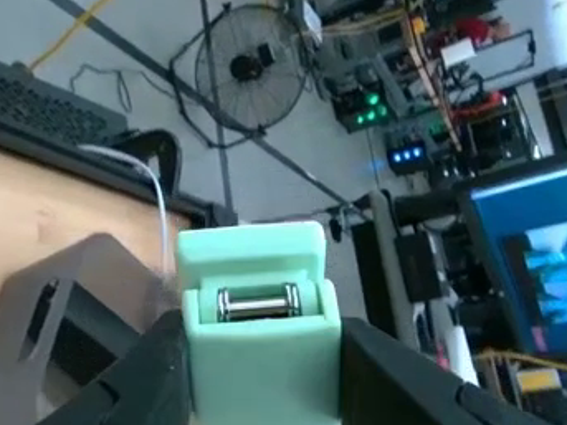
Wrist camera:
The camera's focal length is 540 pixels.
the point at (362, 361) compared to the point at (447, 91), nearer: the point at (362, 361)
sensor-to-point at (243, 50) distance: 2.57 m
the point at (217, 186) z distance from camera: 2.67 m
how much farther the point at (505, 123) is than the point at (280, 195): 1.56 m
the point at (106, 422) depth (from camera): 0.06 m
